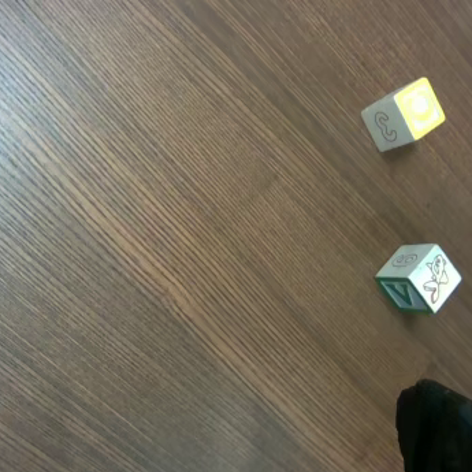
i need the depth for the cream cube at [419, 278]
Around 25.8 cm
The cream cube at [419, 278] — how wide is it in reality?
Around 4.0 cm
